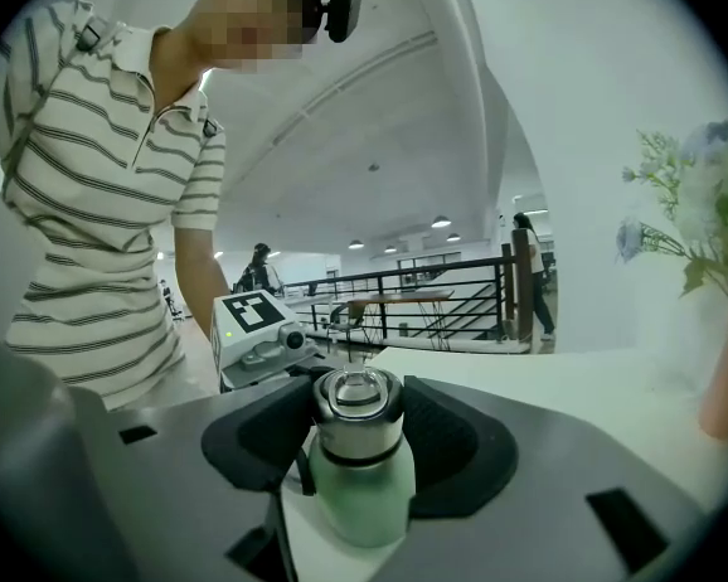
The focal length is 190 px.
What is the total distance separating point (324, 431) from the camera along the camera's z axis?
0.273ft

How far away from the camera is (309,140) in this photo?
2.259m

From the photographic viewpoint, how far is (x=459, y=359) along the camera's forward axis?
378 millimetres

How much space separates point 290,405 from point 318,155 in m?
3.447

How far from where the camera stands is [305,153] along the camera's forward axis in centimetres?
250.8

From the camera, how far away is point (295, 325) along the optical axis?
187mm

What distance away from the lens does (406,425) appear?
8.8 cm

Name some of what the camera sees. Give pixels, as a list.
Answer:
- black railing (455,295)

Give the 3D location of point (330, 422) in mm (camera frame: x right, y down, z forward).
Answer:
(-15, 63, 80)

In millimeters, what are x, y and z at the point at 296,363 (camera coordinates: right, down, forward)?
(-67, 73, 178)

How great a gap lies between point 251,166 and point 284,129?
3.376 feet

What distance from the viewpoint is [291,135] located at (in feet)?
6.864

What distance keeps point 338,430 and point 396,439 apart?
0.109ft

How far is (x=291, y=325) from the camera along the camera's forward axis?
0.606 ft

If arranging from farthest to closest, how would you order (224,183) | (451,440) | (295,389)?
(224,183) → (295,389) → (451,440)

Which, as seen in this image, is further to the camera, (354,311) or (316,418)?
(354,311)

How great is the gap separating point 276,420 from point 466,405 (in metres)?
0.075

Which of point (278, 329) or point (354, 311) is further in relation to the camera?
point (354, 311)
